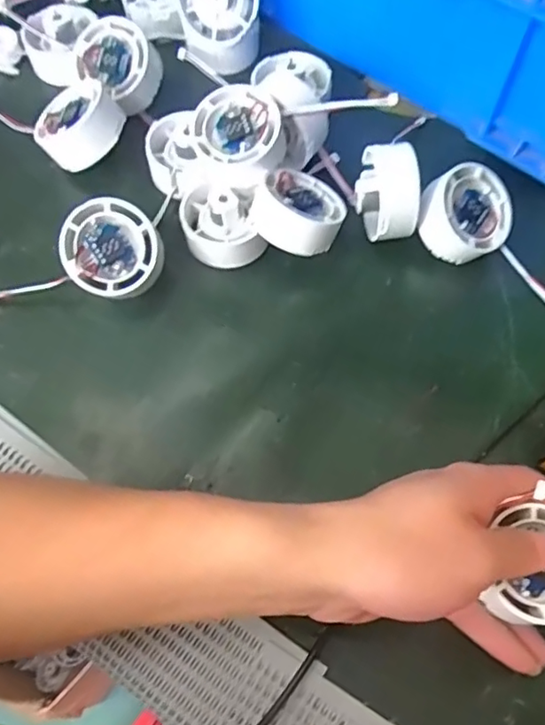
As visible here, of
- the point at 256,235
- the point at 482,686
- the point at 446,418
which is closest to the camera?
the point at 482,686

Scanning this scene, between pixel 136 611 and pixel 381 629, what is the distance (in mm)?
119

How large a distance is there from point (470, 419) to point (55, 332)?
0.820 ft

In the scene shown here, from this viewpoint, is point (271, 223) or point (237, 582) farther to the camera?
point (271, 223)

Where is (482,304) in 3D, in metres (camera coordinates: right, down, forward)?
(0.130, -0.035, 0.355)

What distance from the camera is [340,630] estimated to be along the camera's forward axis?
271mm

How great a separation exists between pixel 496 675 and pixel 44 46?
1.631 ft

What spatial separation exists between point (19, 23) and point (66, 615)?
40.3cm

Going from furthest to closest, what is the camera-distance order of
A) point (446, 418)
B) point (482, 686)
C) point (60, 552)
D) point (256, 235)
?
point (256, 235) → point (446, 418) → point (482, 686) → point (60, 552)

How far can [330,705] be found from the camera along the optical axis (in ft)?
0.839

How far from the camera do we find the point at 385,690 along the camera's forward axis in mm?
261

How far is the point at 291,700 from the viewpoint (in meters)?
0.253

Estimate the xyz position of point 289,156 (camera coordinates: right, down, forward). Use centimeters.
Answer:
(1.2, -13.6, 39.4)

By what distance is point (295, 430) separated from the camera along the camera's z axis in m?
0.318

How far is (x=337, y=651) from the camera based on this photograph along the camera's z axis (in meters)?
0.266

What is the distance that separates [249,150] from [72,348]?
0.157m

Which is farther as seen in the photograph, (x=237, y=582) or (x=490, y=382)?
(x=490, y=382)

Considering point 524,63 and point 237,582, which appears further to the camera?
point 524,63

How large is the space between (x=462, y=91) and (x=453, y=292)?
0.143 metres

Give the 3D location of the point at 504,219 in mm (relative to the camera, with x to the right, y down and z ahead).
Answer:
(144, -87, 357)

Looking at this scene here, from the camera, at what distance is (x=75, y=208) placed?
0.335 meters

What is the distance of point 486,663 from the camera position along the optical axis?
0.264m

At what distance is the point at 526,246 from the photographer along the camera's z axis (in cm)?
37.2
